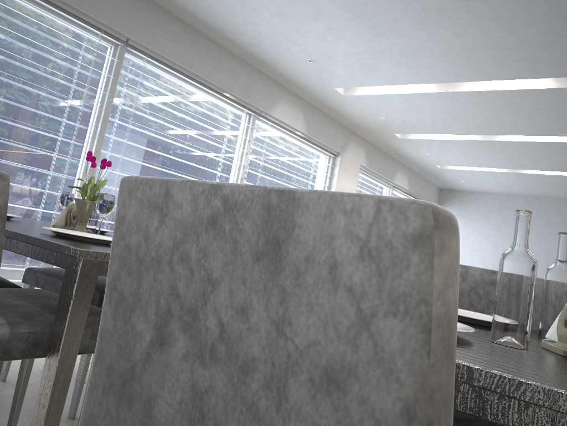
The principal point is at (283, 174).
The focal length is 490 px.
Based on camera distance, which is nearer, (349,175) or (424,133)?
(424,133)

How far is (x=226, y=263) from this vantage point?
16.3 inches

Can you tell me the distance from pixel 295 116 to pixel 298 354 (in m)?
5.52

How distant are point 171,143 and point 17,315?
3.51 metres

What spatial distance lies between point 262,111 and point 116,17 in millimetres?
1967

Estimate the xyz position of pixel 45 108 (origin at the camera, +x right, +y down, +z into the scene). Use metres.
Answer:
(-1.73, -0.48, 3.55)

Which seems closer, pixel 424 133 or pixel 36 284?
pixel 36 284

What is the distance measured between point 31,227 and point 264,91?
404 cm

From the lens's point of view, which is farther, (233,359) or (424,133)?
(424,133)

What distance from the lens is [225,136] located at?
5098 mm

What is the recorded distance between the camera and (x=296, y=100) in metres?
5.80

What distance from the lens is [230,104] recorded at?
5.07 metres

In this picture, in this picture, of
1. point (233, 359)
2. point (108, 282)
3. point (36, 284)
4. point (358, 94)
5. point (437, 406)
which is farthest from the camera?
point (358, 94)

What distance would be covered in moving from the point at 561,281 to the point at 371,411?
0.70 meters

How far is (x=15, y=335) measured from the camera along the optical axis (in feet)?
3.36

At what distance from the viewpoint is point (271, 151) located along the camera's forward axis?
5.75m

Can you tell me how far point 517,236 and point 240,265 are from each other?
1.65 ft

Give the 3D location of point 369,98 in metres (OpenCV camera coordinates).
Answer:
(0.95, -0.84, 5.45)

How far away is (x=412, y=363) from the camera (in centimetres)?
30

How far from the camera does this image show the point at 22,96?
3420 millimetres

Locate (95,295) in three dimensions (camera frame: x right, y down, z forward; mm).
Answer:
(-677, 435, 1762)

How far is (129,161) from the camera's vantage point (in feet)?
13.7

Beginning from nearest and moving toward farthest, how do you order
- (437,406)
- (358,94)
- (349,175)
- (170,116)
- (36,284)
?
(437,406) → (36,284) → (170,116) → (358,94) → (349,175)
